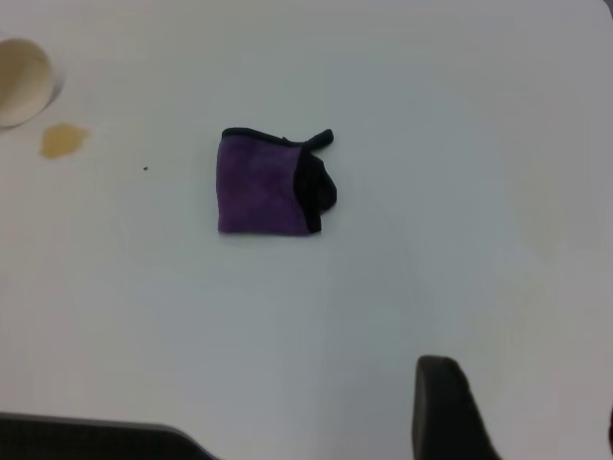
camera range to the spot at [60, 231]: 549 millimetres
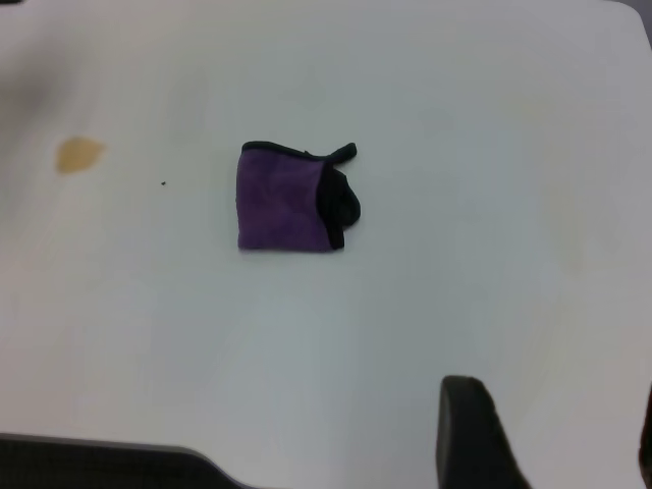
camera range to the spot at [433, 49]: 706 millimetres
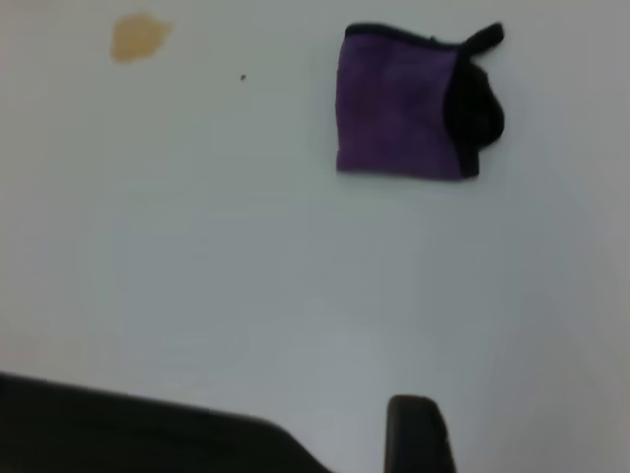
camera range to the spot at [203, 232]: 518 millimetres
